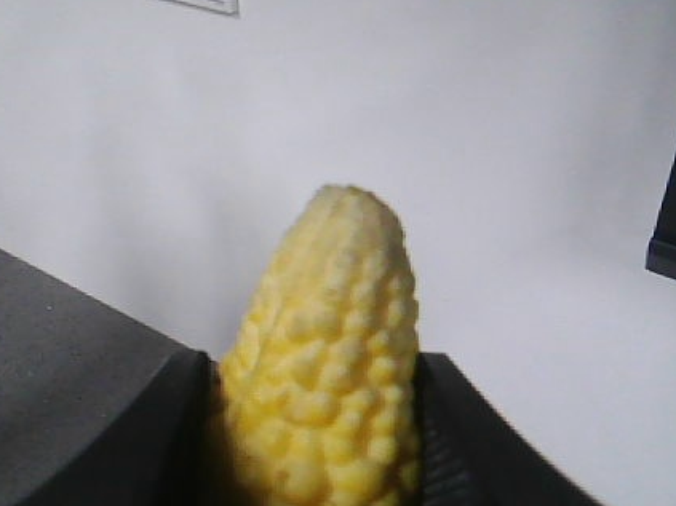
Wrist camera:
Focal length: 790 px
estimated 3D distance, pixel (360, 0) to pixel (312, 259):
15.6 in
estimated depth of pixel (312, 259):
4.1 in
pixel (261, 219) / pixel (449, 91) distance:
8.6 in
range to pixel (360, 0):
18.5 in
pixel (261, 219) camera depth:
24.7 in
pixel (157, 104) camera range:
24.8 in
